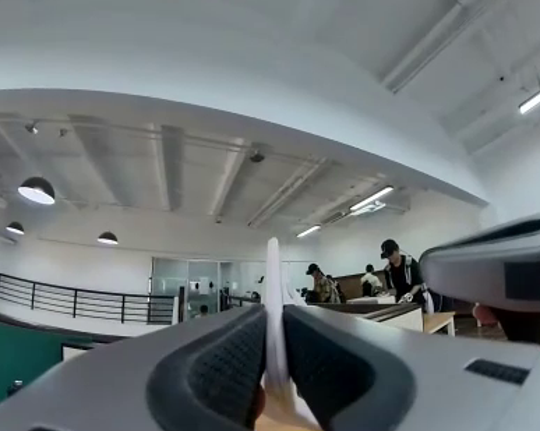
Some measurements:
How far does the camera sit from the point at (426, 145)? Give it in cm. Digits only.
215.2

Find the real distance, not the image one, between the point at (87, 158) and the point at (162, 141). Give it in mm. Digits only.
1533

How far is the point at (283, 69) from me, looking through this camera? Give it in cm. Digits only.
149.6

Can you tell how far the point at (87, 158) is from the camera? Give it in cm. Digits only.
299.7

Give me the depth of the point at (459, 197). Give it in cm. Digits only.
244.3

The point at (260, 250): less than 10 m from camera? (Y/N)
Y

